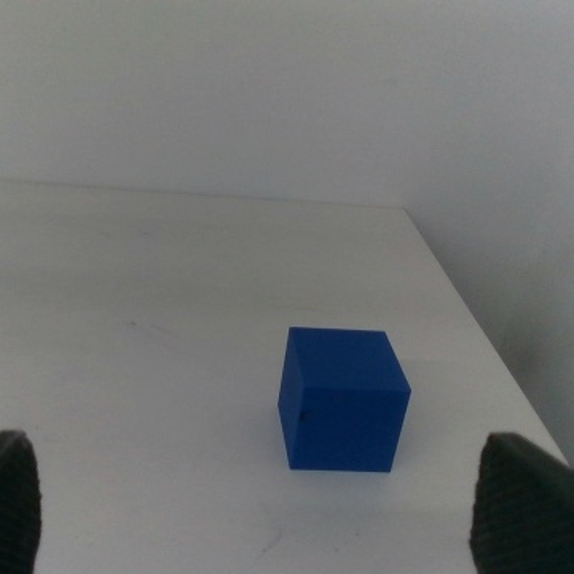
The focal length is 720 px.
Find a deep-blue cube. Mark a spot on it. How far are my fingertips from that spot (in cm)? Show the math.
Where the fingertips would meet: at (256, 485), depth ~ 11.9 cm
Deep-blue cube: at (345, 391), depth ~ 32.1 cm
Forward = object depth - fingertip depth = 32.1 - 11.9 = 20.2 cm
Right of the fingertips ~ 5.2 cm
Down from the fingertips ~ 1.3 cm
Distance = sqrt(forward**2 + right**2 + down**2) = sqrt(20.2**2 + 5.2**2 + 1.3**2) = 20.9 cm
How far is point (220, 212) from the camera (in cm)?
61.5
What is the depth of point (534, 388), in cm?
65.1
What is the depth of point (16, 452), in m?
0.106
